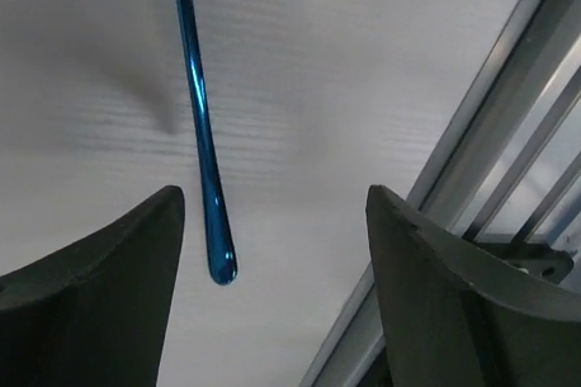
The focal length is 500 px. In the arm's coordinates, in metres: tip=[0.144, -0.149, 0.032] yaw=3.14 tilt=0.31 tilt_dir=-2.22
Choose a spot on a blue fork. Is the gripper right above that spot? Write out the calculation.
Blue fork: pixel (190, 72)
Where the gripper would land: (260, 142)
Offset right in the image ≈ -0.021 m
Offset up in the image ≈ 0.032 m
Image right, in the arm's axes = (cos(yaw), sin(yaw)) = (cos(3.14), sin(3.14)) = (-1.000, 0.002)
Image up, in the arm's axes = (-sin(yaw), cos(yaw)) = (-0.002, -1.000)
Move = offset right × image right + offset up × image up = -0.021 × (-1.000, 0.002) + 0.032 × (-0.002, -1.000) = (0.021, -0.032) m
Goal = tip + move = (0.144, -0.149) + (0.021, -0.032) = (0.165, -0.181) m
Distance to move = √(0.021² + (-0.032)²) = 0.038 m
Lined up (within 0.02 m)? 0.038 ≥ 0.02, so no
